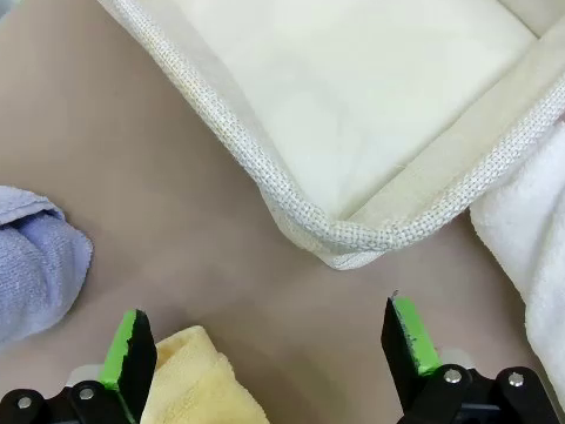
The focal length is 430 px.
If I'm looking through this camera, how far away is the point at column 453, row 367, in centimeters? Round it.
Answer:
10 centimeters
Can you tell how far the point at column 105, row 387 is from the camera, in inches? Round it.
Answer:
4 inches
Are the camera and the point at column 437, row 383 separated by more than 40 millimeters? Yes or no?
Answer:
yes
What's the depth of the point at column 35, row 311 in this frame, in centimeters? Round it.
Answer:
19 centimeters
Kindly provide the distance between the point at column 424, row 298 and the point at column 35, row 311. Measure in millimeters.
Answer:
218 millimeters
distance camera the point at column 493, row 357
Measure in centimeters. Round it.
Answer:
23 centimeters
